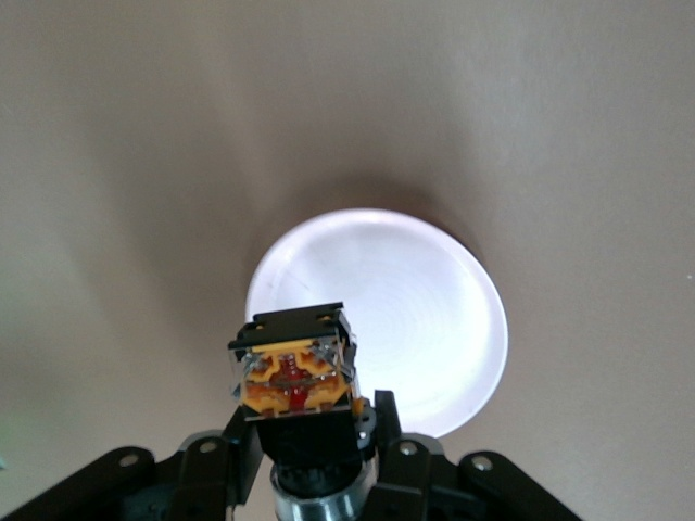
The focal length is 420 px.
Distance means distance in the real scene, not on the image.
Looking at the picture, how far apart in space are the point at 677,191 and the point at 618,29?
0.098 meters

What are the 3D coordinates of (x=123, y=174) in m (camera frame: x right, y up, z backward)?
(-0.169, 0.066, -0.310)

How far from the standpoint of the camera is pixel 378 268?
0.287 m

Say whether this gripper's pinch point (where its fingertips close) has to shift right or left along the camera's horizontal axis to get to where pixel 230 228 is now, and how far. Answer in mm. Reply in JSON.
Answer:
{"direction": "left", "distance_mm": 77}

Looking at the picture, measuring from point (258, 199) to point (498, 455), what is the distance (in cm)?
23.3

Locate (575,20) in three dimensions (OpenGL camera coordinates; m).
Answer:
(0.123, 0.132, -0.227)

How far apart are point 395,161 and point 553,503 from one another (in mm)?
213

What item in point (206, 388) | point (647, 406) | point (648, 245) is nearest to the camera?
point (648, 245)

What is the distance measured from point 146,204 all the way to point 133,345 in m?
0.129

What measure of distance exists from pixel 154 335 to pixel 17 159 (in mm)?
173

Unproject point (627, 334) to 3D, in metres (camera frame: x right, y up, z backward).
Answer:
(0.183, -0.048, -0.276)

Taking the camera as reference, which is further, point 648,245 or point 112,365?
point 112,365

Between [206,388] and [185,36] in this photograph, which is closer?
[185,36]

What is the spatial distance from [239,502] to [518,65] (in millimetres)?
253

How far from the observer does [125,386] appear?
0.377m

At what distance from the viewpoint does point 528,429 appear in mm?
312

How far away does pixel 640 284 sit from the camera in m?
0.265

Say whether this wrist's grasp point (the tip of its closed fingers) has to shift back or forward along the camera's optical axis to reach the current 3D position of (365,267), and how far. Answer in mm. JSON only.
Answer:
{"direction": "forward", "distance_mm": 126}

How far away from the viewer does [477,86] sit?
0.810 ft

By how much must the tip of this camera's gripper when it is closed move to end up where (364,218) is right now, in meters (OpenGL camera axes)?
(0.020, 0.088, -0.109)

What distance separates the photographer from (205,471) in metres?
0.106

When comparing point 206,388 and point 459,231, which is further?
point 206,388

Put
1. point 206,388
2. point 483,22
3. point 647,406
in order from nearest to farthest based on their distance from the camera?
point 483,22
point 647,406
point 206,388

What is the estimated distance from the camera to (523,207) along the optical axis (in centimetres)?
26.3

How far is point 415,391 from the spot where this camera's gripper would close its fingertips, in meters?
0.166

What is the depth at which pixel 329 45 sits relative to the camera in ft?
0.838

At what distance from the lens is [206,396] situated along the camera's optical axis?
0.363 metres
